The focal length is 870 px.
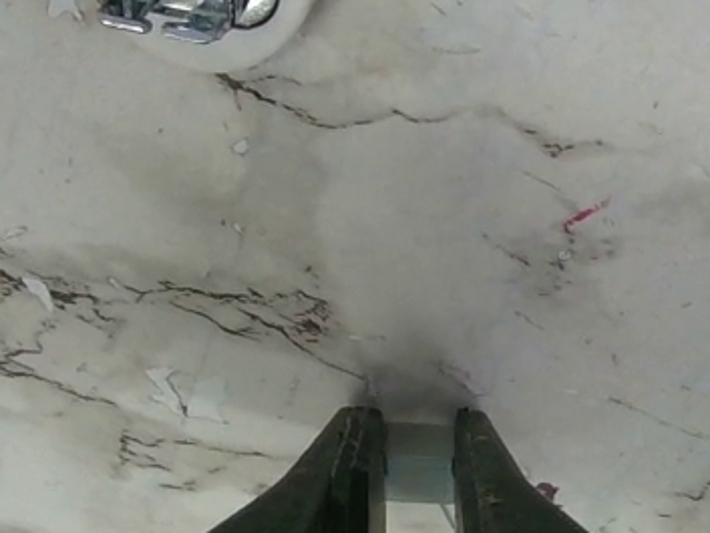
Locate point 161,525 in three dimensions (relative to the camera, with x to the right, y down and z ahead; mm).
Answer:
(-38, 52, 176)

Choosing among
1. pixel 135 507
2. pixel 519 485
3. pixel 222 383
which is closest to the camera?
pixel 519 485

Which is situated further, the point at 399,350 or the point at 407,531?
the point at 407,531

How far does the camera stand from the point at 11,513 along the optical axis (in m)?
0.181

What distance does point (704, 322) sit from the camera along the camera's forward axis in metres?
0.128

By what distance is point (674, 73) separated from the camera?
0.356 ft

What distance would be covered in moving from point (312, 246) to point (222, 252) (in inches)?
0.56

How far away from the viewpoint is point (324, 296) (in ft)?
0.451

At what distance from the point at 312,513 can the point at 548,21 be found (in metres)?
0.065

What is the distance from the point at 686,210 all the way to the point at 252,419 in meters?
0.082

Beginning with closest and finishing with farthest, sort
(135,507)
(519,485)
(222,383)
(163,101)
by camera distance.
(519,485)
(163,101)
(222,383)
(135,507)

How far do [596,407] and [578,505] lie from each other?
0.98 inches

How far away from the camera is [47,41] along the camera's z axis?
0.399 feet

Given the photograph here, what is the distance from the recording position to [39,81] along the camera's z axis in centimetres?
12.5

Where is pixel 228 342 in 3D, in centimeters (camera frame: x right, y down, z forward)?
(-2.0, 1.3, 14.6)

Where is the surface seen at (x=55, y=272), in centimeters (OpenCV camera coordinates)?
(-4.7, 0.1, 14.4)

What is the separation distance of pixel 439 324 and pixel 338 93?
0.040 metres

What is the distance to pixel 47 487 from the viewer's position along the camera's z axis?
175mm

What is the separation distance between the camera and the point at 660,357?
13.3cm

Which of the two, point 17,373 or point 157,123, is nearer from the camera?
point 157,123

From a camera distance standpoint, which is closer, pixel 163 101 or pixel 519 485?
pixel 519 485

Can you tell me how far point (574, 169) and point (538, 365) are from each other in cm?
3.5

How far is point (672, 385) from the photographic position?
13.6 cm
